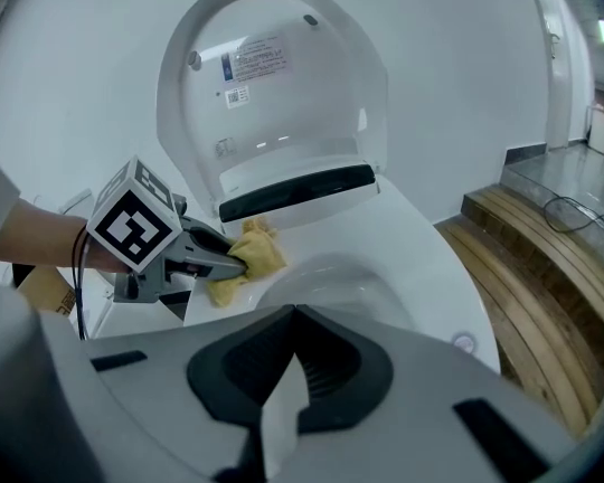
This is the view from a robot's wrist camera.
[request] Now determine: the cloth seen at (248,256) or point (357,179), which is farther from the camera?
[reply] Point (357,179) sits farther back.
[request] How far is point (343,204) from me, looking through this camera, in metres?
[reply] About 0.274 metres.
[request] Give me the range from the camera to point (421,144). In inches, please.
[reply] The depth is 17.7 inches.
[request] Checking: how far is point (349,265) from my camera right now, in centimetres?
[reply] 25.8 centimetres or so.
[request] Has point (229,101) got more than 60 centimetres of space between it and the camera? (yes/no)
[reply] No
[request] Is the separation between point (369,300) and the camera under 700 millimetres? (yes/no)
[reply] Yes
